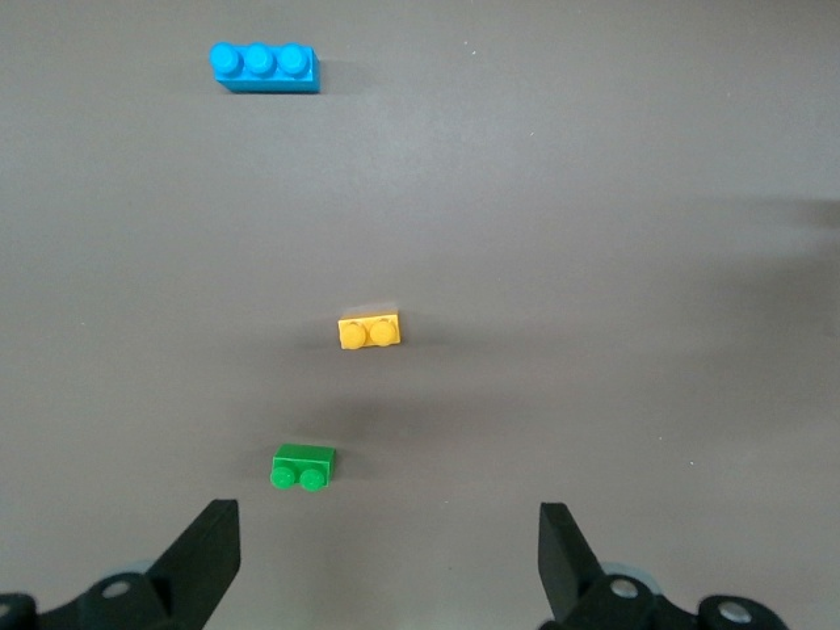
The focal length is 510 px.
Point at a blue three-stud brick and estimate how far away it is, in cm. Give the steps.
Position in the image: (284, 68)
Opposite edges: (213, 67), (318, 67)
Size in pixels = 318 − 213 = 105 px
Real size ≈ 9.7 cm
Depth = focal length × real size / size in pixels = 510 × 9.7 / 105 = 47.1 cm
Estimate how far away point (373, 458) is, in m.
0.600
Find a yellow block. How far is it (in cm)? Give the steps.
Position in the image: (362, 331)
Opposite edges: (339, 334), (397, 327)
Size in pixels = √((397 − 339)² + (334 − 327)²) = 58 px
Real size ≈ 6.1 cm
Depth = focal length × real size / size in pixels = 510 × 6.1 / 58 = 53.6 cm
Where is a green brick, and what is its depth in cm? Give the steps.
Position in the image: (305, 465)
Opposite edges: (273, 465), (332, 470)
Size in pixels = √((332 − 273)² + (470 − 465)²) = 59 px
Real size ≈ 6.4 cm
Depth = focal length × real size / size in pixels = 510 × 6.4 / 59 = 55.3 cm
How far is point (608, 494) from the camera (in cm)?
61.9
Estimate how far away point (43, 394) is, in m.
0.573
